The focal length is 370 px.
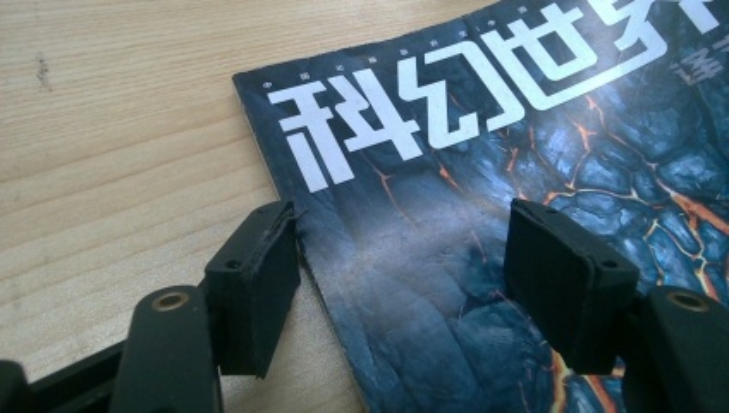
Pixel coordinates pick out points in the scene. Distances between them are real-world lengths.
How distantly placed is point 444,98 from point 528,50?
0.046 meters

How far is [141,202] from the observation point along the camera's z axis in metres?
0.110

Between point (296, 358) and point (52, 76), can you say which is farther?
point (52, 76)

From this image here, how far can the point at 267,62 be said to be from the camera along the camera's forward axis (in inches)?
5.51

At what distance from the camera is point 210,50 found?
13.9 cm

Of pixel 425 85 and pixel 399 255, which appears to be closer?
pixel 399 255

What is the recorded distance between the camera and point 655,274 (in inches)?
4.30

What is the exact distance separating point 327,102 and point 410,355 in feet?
0.270

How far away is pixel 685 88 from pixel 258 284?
0.562ft

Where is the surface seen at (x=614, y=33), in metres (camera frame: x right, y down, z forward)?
(0.103, -0.070, 0.151)

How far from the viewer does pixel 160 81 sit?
0.427ft

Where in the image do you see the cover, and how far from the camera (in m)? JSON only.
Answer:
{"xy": [480, 172], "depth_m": 0.119}

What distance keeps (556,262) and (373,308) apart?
45 millimetres

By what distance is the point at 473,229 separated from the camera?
0.109 meters

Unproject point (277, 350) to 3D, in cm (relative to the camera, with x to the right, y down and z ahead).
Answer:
(-2.2, 3.7, 9.6)

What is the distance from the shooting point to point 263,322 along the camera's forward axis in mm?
68

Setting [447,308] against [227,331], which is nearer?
[227,331]

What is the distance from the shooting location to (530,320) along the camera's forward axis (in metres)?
0.092
